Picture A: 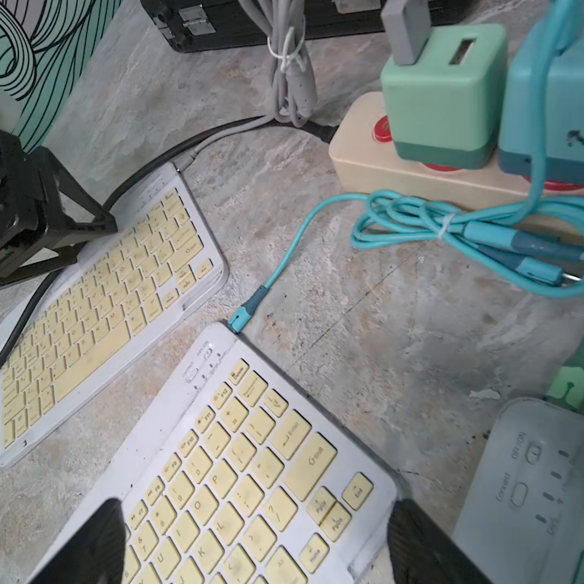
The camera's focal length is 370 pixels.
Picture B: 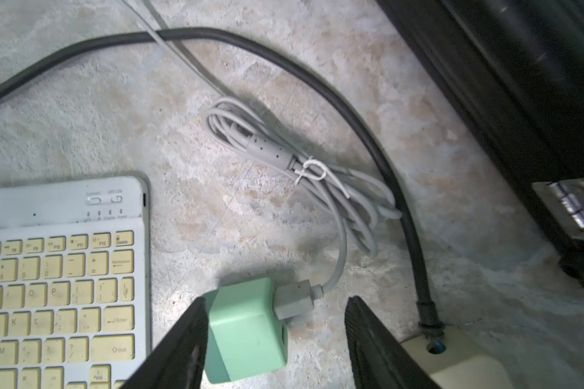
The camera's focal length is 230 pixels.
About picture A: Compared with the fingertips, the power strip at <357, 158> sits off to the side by 5.8 cm right.
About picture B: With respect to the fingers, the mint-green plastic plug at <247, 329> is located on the left.
